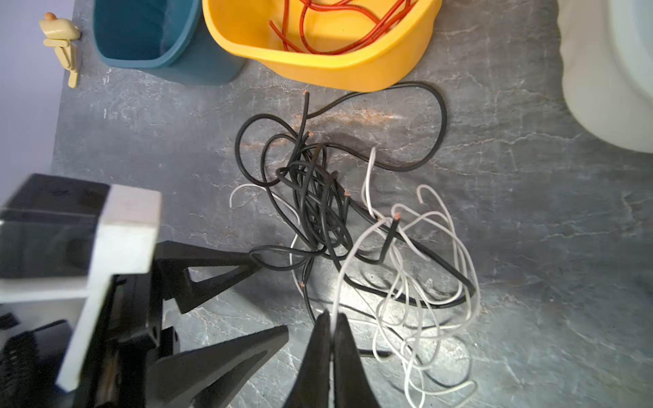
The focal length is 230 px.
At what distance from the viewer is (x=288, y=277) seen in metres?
0.207

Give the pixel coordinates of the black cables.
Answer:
(318, 211)

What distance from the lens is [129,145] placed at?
0.317m

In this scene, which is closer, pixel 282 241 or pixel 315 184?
pixel 315 184

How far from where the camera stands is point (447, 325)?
0.509ft

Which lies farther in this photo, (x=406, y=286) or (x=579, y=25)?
(x=406, y=286)

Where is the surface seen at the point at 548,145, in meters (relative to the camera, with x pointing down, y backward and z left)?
(-0.028, -0.135, -0.129)

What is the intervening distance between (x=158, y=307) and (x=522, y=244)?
23.7cm

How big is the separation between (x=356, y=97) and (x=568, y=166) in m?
0.140

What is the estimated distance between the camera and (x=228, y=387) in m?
0.150

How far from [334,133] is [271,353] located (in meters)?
0.162

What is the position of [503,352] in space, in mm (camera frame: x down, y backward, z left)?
(91, -143, -108)

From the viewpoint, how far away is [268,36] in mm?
202

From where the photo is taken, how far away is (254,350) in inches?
5.77

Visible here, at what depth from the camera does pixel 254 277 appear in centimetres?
22.3

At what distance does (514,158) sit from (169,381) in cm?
22.5

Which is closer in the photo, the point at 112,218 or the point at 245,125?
the point at 112,218

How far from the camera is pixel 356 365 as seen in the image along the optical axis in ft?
0.216
